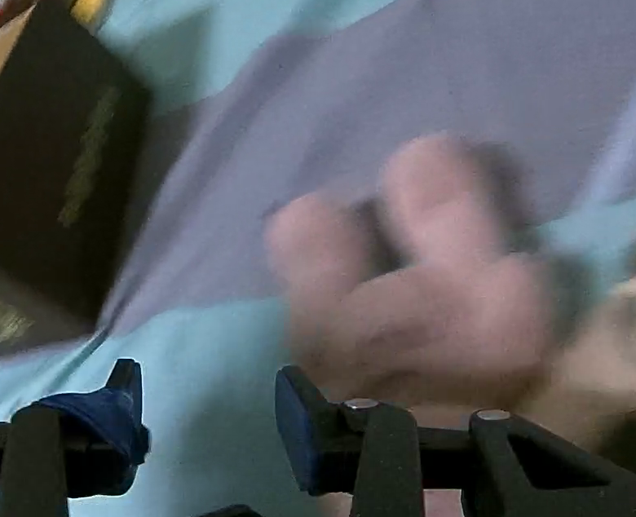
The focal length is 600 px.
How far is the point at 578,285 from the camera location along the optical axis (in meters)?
0.20

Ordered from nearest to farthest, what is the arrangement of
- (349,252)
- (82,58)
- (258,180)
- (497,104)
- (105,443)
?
(105,443)
(349,252)
(497,104)
(258,180)
(82,58)

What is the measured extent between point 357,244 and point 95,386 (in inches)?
6.02

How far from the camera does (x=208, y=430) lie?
0.24 m

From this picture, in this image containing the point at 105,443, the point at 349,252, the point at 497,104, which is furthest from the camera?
the point at 497,104

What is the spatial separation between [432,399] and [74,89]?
26.7 centimetres

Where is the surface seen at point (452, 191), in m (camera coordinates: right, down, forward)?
(0.046, -0.022, 0.203)

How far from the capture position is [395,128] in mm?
273

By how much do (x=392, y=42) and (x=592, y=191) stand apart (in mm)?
142

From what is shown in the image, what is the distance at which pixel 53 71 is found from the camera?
0.31 meters

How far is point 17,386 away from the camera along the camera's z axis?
0.31 metres

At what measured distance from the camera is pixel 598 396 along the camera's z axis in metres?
0.15

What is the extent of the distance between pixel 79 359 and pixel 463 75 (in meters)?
0.24

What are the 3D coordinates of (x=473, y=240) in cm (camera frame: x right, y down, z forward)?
(5.0, -0.5, 19.2)

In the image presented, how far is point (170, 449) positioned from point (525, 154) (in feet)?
0.62

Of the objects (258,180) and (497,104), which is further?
(258,180)

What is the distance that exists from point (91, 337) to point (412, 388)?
0.19 metres

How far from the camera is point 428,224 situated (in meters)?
0.20

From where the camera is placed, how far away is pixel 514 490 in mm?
71

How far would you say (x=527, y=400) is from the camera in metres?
0.16

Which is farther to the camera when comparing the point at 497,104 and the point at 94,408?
the point at 497,104

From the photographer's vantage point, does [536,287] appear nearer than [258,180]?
Yes

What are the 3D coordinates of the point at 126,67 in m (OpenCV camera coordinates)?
(-0.124, -0.127, 0.375)
